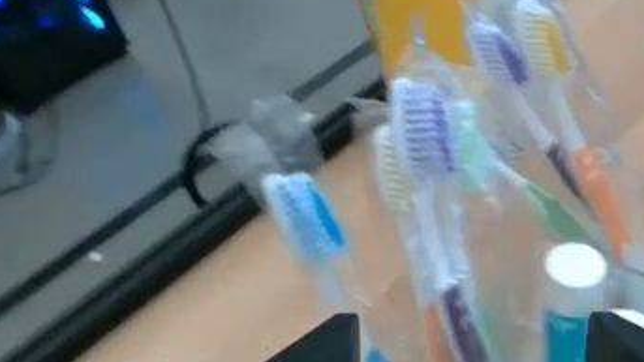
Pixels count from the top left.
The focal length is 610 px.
Prompt: From this vantage point, how far off is the toothbrush heads near (429, 128)? A rough figure will do.
Response: Roughly 17 cm

Prompt: What is the depth value of point (102, 29)? A rough figure will do.
Response: Roughly 235 cm

Prompt: ok so point (477, 4) and point (299, 87), which one is further away from the camera in this shot
Response: Point (299, 87)

